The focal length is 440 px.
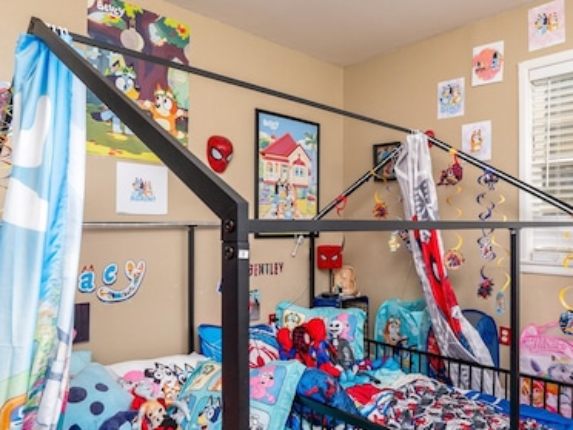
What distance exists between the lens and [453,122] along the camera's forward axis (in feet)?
9.09

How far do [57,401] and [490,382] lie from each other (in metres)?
2.03

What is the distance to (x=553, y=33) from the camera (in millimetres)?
2289

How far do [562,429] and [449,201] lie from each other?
4.85ft

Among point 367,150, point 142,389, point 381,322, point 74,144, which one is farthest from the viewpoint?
point 367,150

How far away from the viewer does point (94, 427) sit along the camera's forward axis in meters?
1.63

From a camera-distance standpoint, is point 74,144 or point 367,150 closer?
point 74,144

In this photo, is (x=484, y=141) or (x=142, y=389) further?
(x=484, y=141)

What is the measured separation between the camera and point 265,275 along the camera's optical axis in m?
3.04

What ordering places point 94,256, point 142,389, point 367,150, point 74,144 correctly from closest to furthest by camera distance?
point 74,144 < point 142,389 < point 94,256 < point 367,150

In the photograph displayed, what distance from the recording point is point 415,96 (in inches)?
118

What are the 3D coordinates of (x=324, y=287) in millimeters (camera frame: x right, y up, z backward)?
(301, -552, -3328)

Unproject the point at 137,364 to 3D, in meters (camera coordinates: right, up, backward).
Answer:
(-0.69, -0.72, -2.21)

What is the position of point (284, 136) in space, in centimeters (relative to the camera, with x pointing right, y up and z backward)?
(0, 55, -314)

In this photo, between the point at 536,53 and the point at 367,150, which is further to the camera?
the point at 367,150

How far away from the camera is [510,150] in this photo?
2.49 meters

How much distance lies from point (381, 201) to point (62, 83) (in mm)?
2336

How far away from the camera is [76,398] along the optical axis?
1701 mm

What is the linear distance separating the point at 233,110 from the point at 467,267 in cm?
179

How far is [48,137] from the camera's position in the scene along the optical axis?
3.66ft

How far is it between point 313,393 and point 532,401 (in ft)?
3.76

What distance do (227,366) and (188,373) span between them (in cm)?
171

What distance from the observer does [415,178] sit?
248cm
